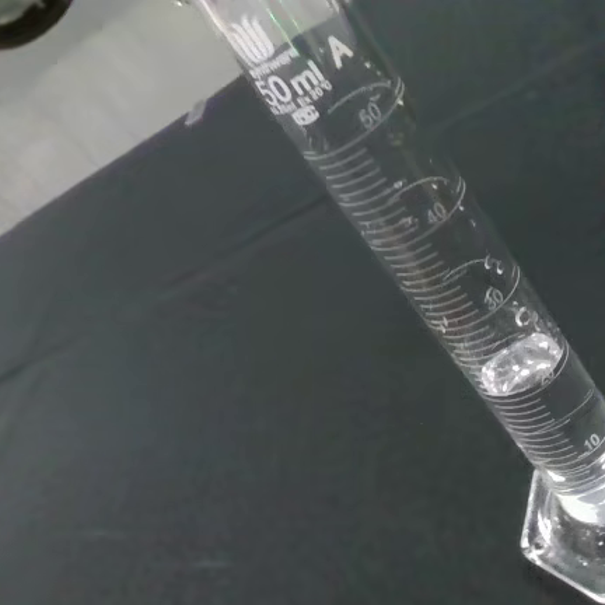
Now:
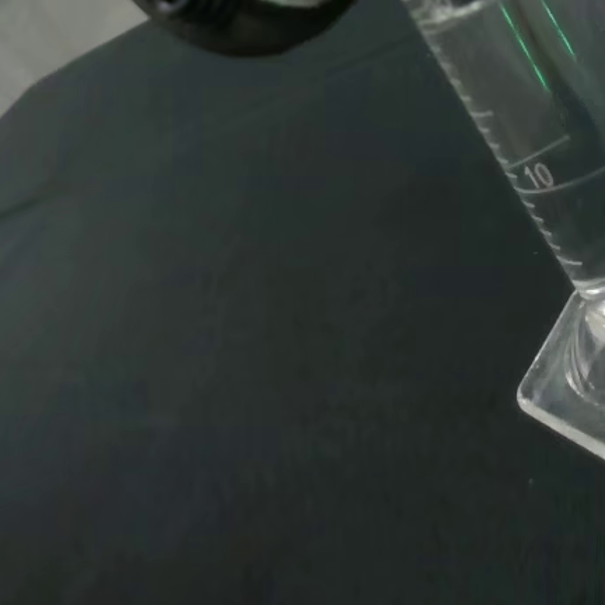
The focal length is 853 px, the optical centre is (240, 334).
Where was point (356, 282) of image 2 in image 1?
[354, 416]
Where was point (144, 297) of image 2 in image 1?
[161, 450]
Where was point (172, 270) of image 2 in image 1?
[181, 422]
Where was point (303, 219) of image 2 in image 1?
[291, 362]
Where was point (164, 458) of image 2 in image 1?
[221, 599]
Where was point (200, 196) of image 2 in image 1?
[189, 349]
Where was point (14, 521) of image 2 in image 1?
out of view
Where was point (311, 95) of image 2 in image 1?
[268, 246]
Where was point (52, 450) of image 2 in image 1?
out of view
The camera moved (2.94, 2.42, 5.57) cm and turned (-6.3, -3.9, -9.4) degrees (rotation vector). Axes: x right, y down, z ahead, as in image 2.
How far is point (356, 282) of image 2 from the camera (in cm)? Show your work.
Same point in image 1: (354, 416)
Lens distortion: small
Without the rotation = (354, 416) rotated by (6.3, 3.9, 9.4) degrees = (405, 345)
Parallax in y = 345 − 282 = 63 px
Pixels from centre = 345 − 334 = 11 px
Depth = (focal length × move down − pixels from centre × move ahead) / parallax = (853 × 2.42 − 11 × 5.57) / 63 = (2064.26 − 61.27) / 63 = 2002.99 / 63 = 31.8 cm
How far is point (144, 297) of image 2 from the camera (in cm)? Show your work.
Same point in image 1: (161, 450)
Lens distortion: small
Without the rotation = (161, 450) rotated by (6.3, 3.9, 9.4) degrees = (209, 346)
Parallax in x = 209 − 144 = 65 px
Pixels from centre = 209 − 240 = -31 px
Depth = (focal length × move right − pixels from centre × move ahead) / parallax = (853 × 2.94 − (-31) × 5.57) / 65 = (2507.82 − (-172.67)) / 65 = 2680.49 / 65 = 41.2 cm
